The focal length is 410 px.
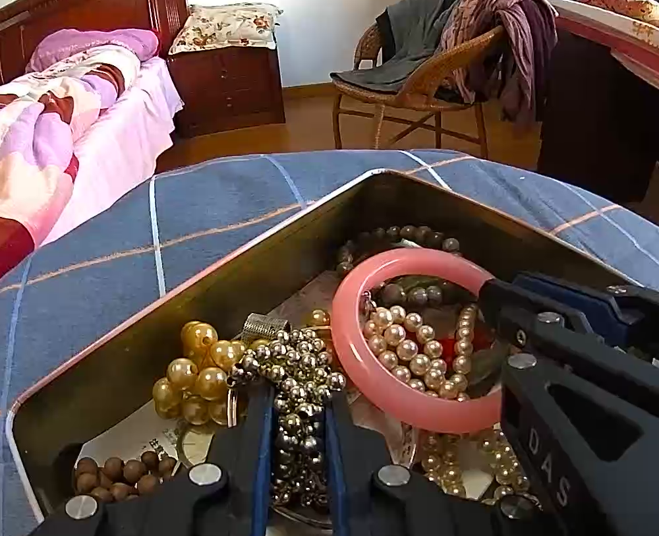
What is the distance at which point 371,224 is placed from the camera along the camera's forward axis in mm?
201

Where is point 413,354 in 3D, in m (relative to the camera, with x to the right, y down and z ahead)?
(0.027, 0.027, 0.126)

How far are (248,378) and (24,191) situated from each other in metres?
0.62

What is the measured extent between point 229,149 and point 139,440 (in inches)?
71.72

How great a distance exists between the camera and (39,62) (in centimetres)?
134.6

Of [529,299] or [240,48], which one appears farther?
[240,48]

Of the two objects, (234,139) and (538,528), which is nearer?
(538,528)

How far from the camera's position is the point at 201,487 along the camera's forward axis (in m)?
0.07

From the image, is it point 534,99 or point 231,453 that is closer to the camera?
point 231,453

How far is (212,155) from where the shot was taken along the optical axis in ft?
5.74

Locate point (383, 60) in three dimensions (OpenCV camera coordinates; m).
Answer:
(0.205, -0.738, 1.308)

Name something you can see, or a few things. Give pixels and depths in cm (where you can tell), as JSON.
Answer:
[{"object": "metal tray", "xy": [185, 293], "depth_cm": 13.5}, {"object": "silver bead chain", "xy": [302, 366]}, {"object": "pink bangle", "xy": [412, 410]}]

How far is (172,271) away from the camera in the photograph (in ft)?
0.69

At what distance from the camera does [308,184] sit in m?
0.26

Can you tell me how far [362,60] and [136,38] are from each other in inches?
40.37

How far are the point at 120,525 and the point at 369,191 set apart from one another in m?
0.17

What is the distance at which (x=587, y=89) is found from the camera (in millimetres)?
1095

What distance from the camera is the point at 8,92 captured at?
1.11 metres
